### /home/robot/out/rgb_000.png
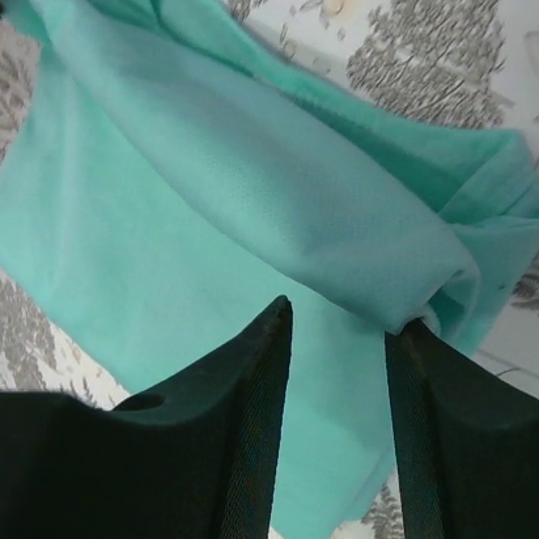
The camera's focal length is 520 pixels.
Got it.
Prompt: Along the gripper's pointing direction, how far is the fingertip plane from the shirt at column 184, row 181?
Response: 41 mm

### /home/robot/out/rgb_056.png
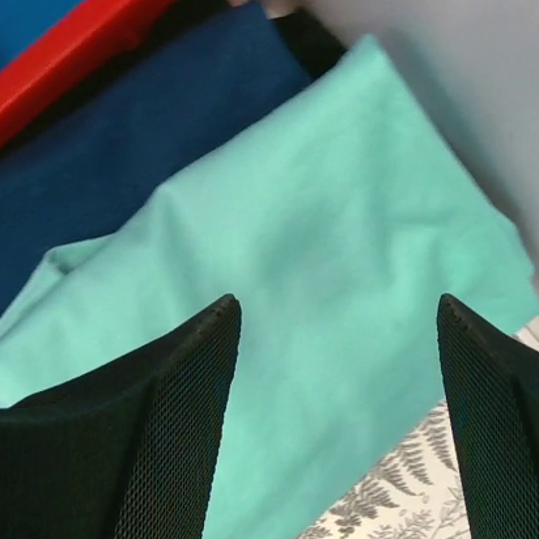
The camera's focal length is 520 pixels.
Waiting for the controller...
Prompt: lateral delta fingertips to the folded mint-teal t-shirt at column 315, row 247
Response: Left: 11 mm

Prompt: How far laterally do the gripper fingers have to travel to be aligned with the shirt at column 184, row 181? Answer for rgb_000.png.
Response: Left: 50 mm

